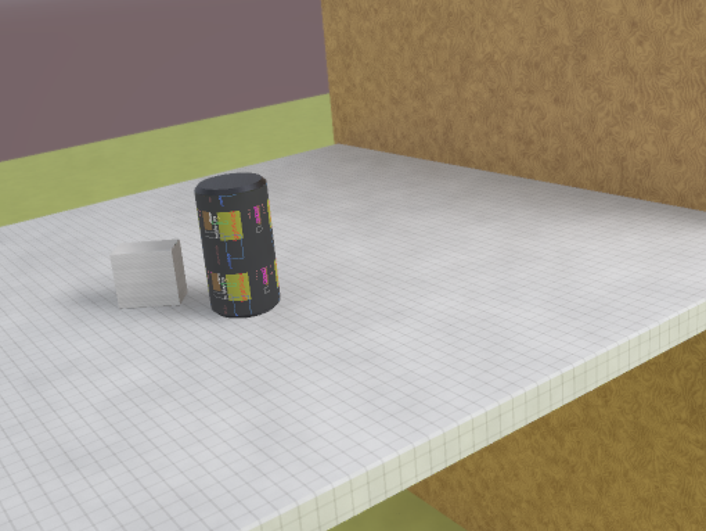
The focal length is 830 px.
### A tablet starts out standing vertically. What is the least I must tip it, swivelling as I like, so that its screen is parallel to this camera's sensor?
20°

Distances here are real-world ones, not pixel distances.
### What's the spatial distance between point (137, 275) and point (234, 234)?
0.13 m

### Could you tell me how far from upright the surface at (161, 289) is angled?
0°

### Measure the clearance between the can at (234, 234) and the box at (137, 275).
0.03 m

